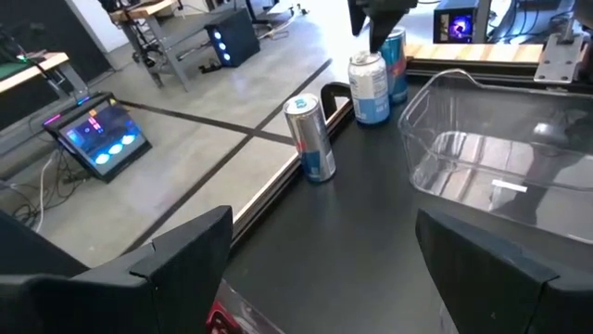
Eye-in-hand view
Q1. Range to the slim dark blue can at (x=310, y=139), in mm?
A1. 438

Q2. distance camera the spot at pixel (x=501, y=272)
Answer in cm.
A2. 6.8

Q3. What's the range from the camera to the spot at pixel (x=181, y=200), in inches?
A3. 75.6

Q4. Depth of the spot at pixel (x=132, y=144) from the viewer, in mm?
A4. 2407

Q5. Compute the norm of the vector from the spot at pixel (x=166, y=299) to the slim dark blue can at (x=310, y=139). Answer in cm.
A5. 38.3

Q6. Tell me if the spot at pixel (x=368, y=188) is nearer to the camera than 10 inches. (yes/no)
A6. No

